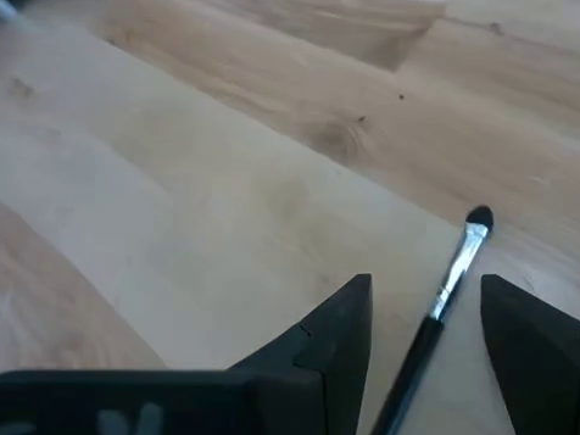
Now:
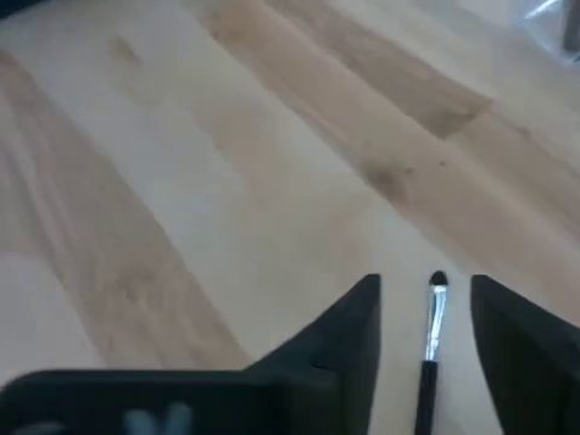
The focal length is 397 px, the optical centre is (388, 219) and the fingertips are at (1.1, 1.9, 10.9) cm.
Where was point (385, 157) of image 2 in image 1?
[328, 113]
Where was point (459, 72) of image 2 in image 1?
out of view
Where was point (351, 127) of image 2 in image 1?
[280, 90]
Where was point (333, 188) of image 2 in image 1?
[271, 169]
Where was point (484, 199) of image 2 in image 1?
[465, 126]
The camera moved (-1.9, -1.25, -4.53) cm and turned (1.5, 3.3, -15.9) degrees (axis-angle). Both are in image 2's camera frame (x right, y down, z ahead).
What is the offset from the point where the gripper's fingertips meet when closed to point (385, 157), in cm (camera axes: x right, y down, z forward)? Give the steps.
Match in image 1: (328, 113)
Lens distortion: small
With the camera's turn undone = (328, 113) rotated by (-1.5, -3.3, 15.9) degrees = (335, 108)
Shift in x = 335 − 385 = -50 px
Pixels from centre = 335 − 388 = -53 px
Depth = (focal length × move right − pixels from centre × move ahead) ÷ shift = (397 × (-1.9) − (-53) × (-4.53)) ÷ (-50) = (-754.3 − 240.09) ÷ (-50) = -994.39 ÷ (-50) = 19.9 cm
Right of the camera = (x − centre x) × depth ÷ focal length = (385 − 388) × 19.9 ÷ 397 = -0.2 cm
Down from the camera = (y − centre y) × depth ÷ focal length = (157 − 219) × 19.9 ÷ 397 = -3.1 cm
From the fingertips = (right, down, depth) − fingertips = (-0.2, -3.1, 19.9) − (1.1, 1.9, 10.9) = (-1.3, -5.0, 9.0) cm
Between the fingers? no
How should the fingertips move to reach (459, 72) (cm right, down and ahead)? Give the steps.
Match in image 1: out of view, so can't triangulate
Depth ≈ 22.4 cm
Right of the camera = (x − centre x) × depth ÷ focal length = (459 − 388) × 22.4 ÷ 397 = 4.0 cm
Down from the camera = (y − centre y) × depth ÷ focal length = (72 − 219) × 22.4 ÷ 397 = -8.3 cm
From the fingertips = (right, down, depth) − fingertips = (4.0, -8.3, 22.4) − (1.1, 1.9, 10.9) = (2.9, -10.2, 11.5) cm
Between the fingers? no
